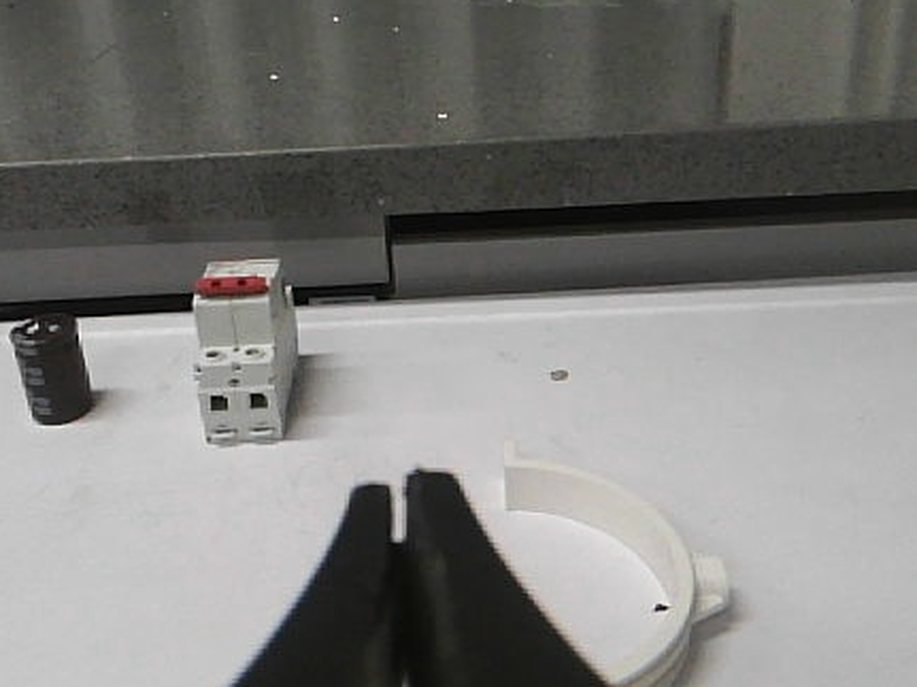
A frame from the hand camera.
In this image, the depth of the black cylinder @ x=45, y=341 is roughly 48.8 centimeters.
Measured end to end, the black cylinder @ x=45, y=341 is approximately 5.3 centimeters.
